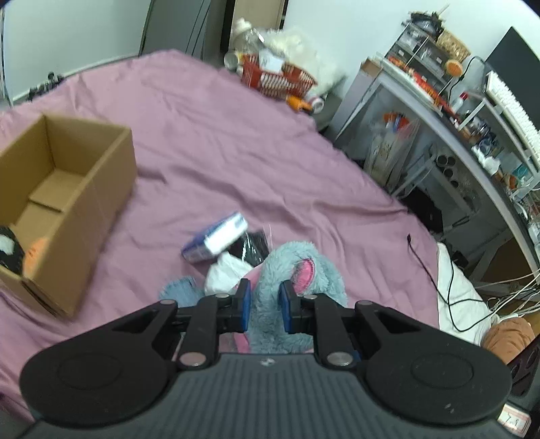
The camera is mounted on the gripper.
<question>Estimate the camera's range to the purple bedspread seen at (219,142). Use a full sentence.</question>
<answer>The estimated depth of the purple bedspread seen at (219,142) from the camera is 39.8 centimetres.</answer>
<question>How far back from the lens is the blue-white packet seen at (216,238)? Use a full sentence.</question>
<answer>In camera coordinates, the blue-white packet seen at (216,238) has a depth of 22.3 centimetres.</answer>
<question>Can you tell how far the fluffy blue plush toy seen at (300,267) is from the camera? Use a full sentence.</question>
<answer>The fluffy blue plush toy seen at (300,267) appears at a camera distance of 15.4 centimetres.</answer>
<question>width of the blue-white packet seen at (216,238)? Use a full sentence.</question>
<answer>The blue-white packet seen at (216,238) has a width of 2.5 centimetres.</answer>
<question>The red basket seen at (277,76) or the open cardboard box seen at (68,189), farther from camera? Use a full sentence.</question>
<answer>As for the red basket seen at (277,76) and the open cardboard box seen at (68,189), the farther away is the red basket.</answer>
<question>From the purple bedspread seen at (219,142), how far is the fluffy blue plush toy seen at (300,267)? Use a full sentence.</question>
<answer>A straight line from the purple bedspread seen at (219,142) to the fluffy blue plush toy seen at (300,267) would be 31.1 centimetres long.</answer>
